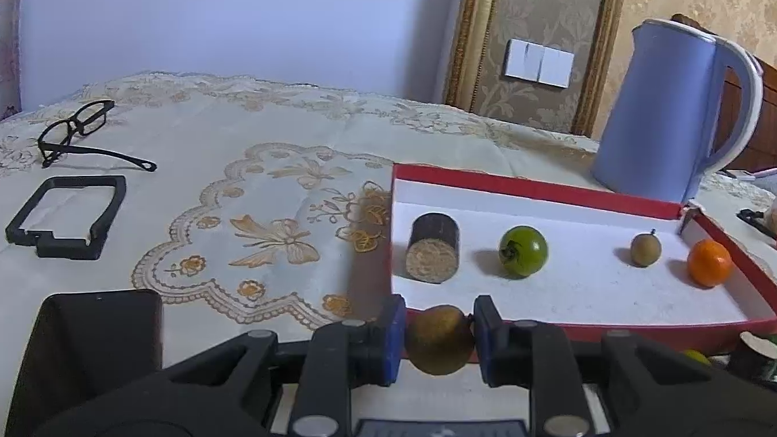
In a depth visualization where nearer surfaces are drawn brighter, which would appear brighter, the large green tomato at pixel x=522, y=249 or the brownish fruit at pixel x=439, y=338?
The brownish fruit
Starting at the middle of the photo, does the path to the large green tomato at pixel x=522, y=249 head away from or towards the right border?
Towards
